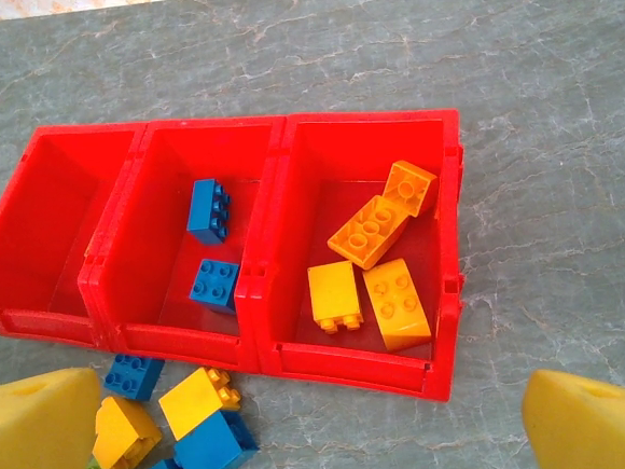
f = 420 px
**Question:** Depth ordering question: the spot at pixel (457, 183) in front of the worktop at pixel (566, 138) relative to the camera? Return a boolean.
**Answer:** true

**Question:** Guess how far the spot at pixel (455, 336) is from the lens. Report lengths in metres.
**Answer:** approx. 0.230 metres

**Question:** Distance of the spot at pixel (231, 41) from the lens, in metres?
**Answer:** approx. 0.484 metres

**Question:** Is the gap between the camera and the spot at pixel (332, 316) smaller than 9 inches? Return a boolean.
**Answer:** false

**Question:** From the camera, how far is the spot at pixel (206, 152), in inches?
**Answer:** approx. 13.9 inches

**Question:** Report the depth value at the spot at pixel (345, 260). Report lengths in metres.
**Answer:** approx. 0.332 metres

